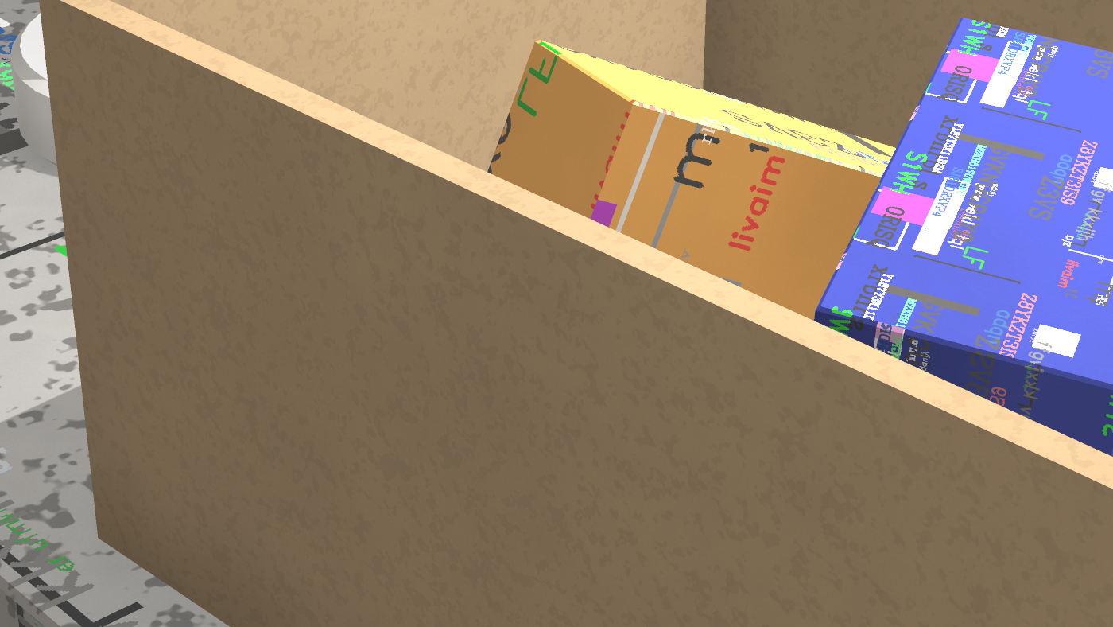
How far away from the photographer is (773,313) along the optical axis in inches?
19.26

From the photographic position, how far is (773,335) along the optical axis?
484 millimetres

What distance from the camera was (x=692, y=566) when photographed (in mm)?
527

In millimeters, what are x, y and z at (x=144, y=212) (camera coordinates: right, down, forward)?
(-105, -26, 633)

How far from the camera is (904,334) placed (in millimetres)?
511

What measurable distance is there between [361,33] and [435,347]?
17.0cm

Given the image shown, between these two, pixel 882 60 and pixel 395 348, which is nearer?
pixel 395 348

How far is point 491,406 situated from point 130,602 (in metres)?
0.177

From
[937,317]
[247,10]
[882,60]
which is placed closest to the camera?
[937,317]

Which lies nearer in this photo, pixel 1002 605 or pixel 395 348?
pixel 1002 605

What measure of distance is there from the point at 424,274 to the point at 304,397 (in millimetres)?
69

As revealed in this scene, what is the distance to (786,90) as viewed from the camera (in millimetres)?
808

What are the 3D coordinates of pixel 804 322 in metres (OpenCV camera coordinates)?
(0.049, 0.002, 0.486)

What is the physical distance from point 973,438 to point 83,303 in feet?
0.980

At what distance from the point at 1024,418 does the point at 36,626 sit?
332 millimetres

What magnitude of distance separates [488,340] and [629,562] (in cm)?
5.8

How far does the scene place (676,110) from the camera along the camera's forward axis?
0.617 m

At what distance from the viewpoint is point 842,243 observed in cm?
64.7

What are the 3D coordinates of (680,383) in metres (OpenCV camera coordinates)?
(0.026, 0.014, 0.508)

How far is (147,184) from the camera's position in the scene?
2.056 feet

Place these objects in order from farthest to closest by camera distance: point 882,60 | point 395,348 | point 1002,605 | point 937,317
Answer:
1. point 882,60
2. point 395,348
3. point 937,317
4. point 1002,605

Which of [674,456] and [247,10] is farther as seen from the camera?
[247,10]

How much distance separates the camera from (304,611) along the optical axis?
64.8 cm
